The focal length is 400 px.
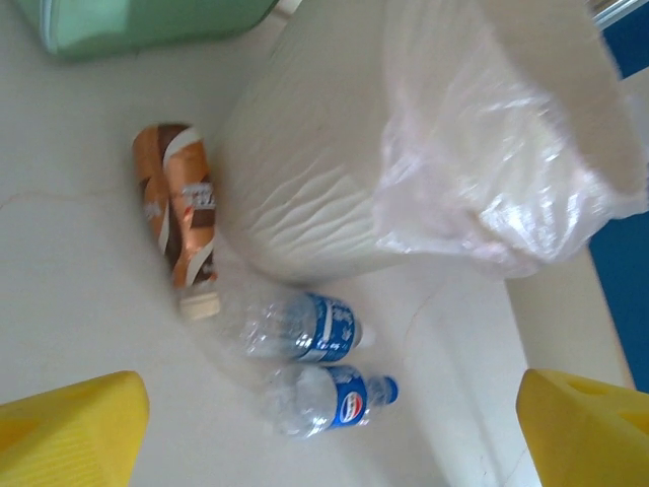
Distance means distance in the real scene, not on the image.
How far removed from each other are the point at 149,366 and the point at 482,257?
0.266 meters

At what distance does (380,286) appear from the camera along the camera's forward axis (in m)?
0.513

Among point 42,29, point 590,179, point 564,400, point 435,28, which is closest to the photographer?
point 564,400

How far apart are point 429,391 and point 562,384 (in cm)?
46.7

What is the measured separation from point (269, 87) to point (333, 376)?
0.248 m

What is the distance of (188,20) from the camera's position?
384 millimetres

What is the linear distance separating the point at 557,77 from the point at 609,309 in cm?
45.9

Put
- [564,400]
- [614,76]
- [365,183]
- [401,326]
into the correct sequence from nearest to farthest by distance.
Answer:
[564,400] → [365,183] → [614,76] → [401,326]

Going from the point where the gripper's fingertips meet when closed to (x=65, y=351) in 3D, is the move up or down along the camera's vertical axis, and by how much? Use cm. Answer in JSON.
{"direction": "down", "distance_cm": 4.4}

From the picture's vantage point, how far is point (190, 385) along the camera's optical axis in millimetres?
334

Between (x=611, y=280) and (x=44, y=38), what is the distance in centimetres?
79.4

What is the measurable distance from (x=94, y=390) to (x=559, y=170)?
20.0 cm

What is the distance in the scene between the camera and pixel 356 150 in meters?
0.238

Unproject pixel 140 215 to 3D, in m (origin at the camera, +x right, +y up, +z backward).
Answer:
(-0.163, 0.024, -0.351)

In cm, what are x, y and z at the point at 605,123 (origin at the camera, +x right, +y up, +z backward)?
(23.1, 9.8, -32.4)

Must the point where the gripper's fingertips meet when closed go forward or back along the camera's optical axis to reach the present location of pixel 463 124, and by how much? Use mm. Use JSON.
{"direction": "forward", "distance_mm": 87}

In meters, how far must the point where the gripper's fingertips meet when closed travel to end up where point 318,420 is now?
0.269

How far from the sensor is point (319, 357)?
37.0 cm

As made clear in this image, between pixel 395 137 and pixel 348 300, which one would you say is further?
pixel 348 300

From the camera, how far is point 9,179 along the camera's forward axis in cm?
29.9

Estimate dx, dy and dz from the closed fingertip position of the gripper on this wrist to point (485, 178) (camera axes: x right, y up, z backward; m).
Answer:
(0.075, 0.066, -0.096)

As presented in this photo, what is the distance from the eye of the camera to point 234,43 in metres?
0.484

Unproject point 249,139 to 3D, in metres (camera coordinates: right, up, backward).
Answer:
(-0.060, 0.082, -0.317)

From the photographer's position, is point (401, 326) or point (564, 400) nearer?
point (564, 400)

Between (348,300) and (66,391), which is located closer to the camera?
(66,391)

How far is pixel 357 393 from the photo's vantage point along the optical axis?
365mm

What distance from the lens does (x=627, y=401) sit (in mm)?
72
